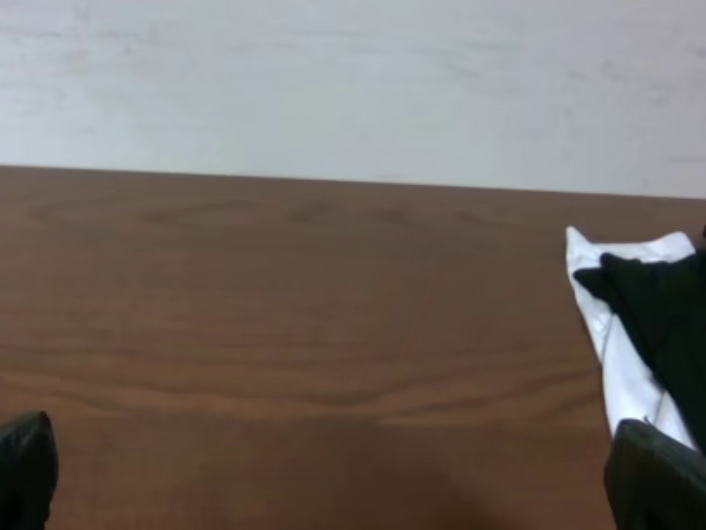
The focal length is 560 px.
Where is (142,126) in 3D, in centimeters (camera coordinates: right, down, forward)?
(-22.1, -14.5, 57.6)

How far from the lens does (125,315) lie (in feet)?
1.269

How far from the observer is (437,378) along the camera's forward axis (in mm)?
361

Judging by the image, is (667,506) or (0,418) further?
(0,418)

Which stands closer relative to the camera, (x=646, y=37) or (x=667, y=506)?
(x=667, y=506)

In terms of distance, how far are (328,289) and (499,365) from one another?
0.456 feet

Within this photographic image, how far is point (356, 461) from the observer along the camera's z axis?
0.301 m

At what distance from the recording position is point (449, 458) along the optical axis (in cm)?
30.9

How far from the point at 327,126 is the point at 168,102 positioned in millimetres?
165

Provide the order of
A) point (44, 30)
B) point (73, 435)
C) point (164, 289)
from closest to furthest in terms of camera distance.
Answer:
point (73, 435) → point (164, 289) → point (44, 30)

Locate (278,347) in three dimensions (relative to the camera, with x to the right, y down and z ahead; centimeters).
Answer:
(-5.0, 5.5, 37.3)

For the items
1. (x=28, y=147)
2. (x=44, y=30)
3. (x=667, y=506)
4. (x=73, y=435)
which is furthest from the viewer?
(x=28, y=147)

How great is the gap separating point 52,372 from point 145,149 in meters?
0.318

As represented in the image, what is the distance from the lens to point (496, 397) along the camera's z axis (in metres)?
0.352

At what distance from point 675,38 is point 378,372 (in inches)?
18.42

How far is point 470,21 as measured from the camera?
0.542m

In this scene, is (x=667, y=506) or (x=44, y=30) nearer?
(x=667, y=506)

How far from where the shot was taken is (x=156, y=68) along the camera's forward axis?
546 mm

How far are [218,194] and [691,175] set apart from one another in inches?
20.66

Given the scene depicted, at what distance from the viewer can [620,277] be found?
450 millimetres

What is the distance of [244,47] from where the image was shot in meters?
0.542

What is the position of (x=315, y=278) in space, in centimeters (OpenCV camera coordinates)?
(-3.1, 1.1, 44.7)

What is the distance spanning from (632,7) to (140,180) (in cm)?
52.0
